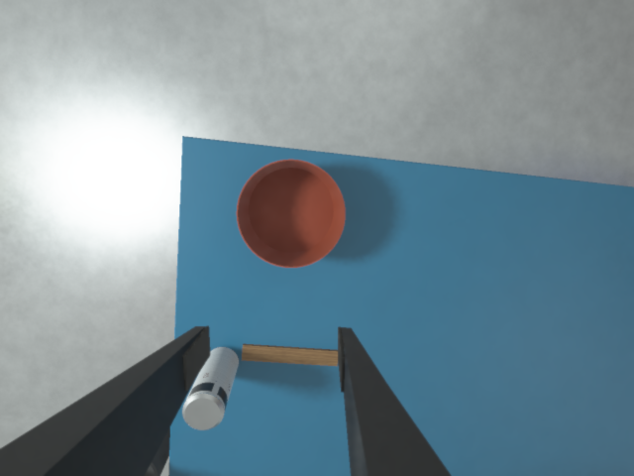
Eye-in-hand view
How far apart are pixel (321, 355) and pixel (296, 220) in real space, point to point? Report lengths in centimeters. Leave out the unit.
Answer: 23.3
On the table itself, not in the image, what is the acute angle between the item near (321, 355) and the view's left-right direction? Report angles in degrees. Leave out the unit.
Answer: 6
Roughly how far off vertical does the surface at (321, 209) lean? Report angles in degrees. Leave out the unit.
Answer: 90
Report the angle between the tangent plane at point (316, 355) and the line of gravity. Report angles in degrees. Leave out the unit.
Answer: 88
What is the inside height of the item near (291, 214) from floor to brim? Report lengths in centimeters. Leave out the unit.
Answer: 6.6
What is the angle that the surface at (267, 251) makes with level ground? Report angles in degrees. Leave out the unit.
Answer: 83
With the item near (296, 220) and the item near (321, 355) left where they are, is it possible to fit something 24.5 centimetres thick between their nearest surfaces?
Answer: no
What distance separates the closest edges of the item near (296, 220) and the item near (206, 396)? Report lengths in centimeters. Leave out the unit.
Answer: 17.5
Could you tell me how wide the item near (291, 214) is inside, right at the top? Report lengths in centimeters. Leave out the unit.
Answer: 14.5
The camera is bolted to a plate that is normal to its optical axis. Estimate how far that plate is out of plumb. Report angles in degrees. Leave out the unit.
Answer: 80
